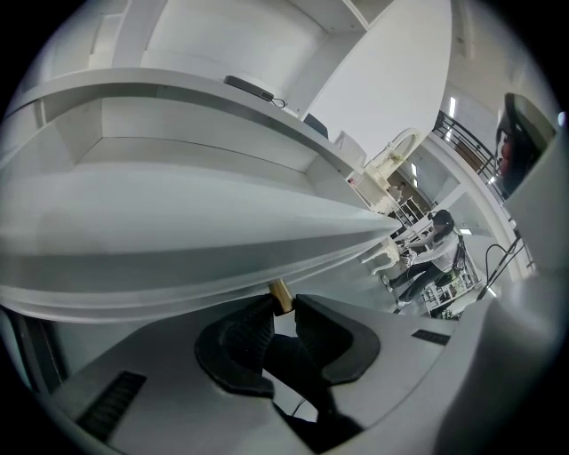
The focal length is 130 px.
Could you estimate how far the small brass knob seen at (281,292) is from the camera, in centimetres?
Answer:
9.9 centimetres
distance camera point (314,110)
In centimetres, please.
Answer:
65.3 centimetres
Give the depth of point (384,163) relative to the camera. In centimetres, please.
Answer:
127.7 centimetres
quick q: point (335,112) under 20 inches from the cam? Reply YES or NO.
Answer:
NO
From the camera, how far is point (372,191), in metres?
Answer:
1.183 metres
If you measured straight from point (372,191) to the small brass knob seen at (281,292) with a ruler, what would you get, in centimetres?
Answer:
145.5 centimetres
